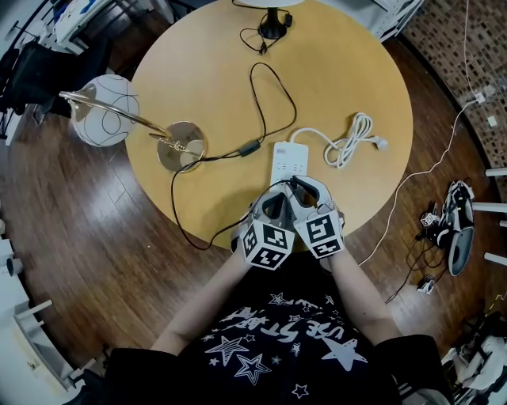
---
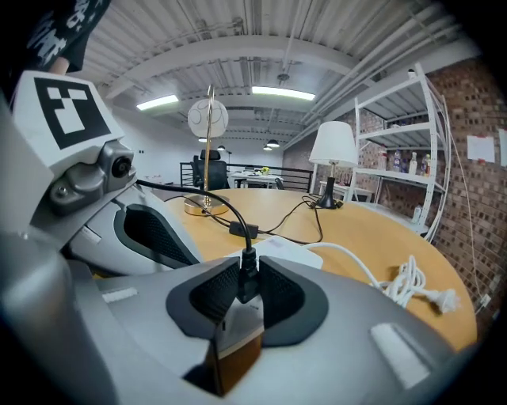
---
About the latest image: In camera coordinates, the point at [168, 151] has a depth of 3.77 m.
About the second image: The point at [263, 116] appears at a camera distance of 3.47 m.
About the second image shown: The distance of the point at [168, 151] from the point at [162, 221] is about 5.15 m.
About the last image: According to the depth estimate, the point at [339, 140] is 0.35 m from the camera.
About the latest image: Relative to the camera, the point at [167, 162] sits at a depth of 3.82 m.
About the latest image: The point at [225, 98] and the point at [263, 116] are 1.46 m apart.
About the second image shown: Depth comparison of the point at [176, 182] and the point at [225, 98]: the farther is the point at [176, 182].
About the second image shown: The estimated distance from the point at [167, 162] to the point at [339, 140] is 5.10 m.
